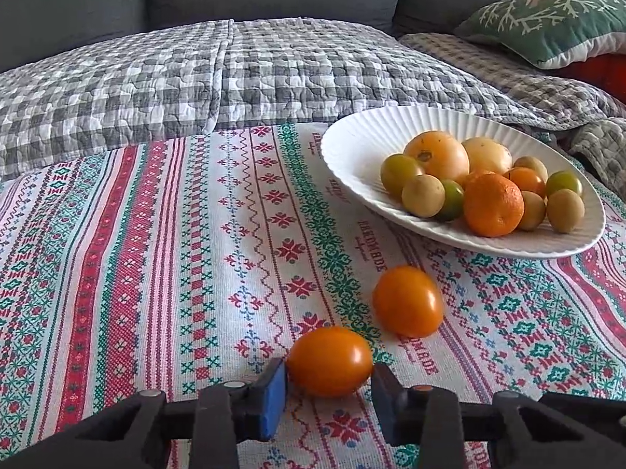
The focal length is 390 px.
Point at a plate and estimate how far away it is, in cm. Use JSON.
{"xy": [358, 142], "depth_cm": 28.2}
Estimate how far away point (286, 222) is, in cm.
24.6
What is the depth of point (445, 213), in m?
0.224
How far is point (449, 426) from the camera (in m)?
0.081
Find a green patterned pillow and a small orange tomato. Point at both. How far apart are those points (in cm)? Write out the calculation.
Green patterned pillow: at (560, 25), depth ~ 40.8 cm
Small orange tomato: at (407, 301), depth ~ 18.0 cm
Offset across the image ~ 50.4 cm
Depth offset = 40.8 - 18.0 = 22.8 cm
Straight-line distance = sqrt(offset across the image**2 + depth offset**2) = sqrt(50.4**2 + 22.8**2) = 55.3 cm
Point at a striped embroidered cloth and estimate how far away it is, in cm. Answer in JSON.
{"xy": [171, 266], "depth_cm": 21.1}
